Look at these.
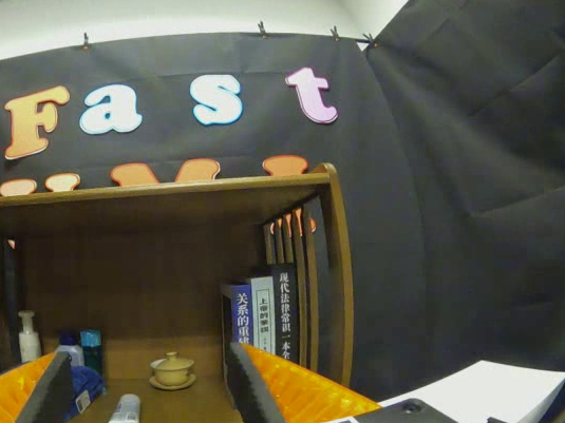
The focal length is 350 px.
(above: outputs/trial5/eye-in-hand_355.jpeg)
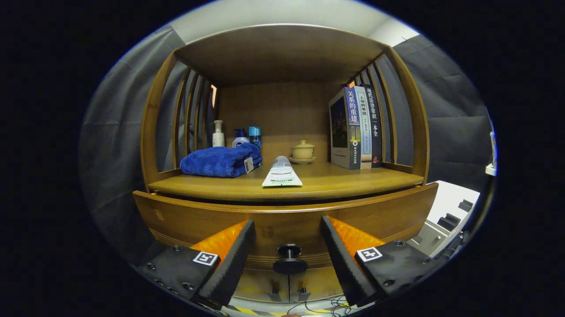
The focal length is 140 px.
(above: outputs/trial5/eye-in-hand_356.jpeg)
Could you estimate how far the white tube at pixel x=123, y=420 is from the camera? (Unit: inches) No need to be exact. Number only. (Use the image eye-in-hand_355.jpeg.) 15
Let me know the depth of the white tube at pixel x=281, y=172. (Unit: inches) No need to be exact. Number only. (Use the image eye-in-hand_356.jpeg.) 10
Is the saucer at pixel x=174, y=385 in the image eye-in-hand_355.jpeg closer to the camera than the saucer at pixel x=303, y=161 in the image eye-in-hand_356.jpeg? No.
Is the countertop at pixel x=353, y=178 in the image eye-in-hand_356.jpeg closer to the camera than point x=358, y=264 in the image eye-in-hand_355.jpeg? Yes.
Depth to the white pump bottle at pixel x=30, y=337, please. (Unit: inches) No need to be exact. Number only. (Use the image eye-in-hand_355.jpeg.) 20
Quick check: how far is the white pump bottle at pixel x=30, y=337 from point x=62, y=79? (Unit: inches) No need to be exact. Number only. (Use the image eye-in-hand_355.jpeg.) 47
